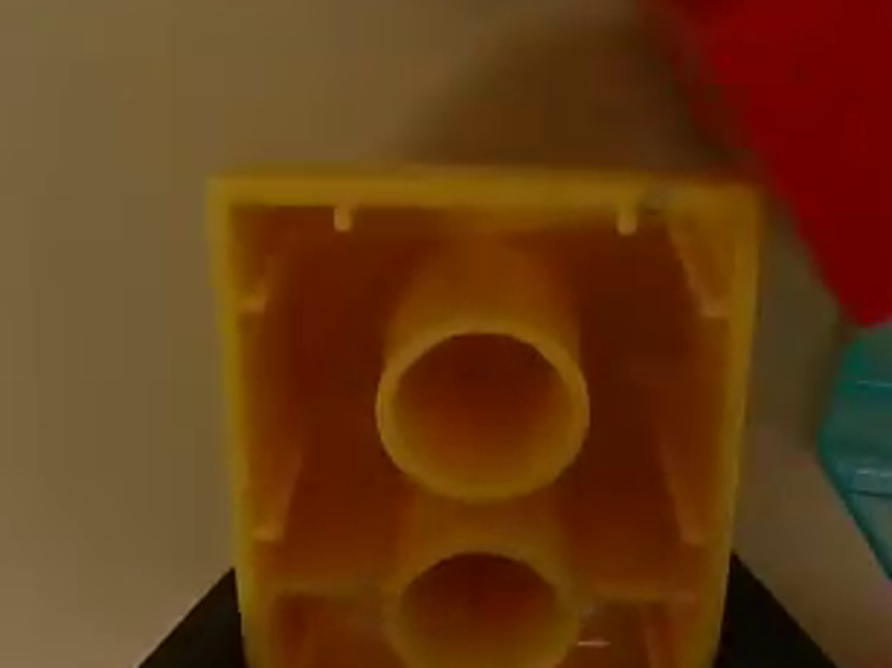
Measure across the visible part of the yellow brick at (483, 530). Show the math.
Real span ≈ 3.2 cm
Edges: (233, 530), (727, 530)
Span in pixels = 727 - 233 = 494 px
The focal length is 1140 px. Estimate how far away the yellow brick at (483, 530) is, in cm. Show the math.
Depth = focal length · real span / span in pixels = 1140 · 3.2 / 494 = 7.4 cm
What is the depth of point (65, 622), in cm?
10.7
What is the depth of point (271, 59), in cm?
9.1
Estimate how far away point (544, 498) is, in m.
0.076
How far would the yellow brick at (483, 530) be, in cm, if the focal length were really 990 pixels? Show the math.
Depth = focal length · real span / span in pixels = 990 · 3.2 / 494 = 6.4 cm
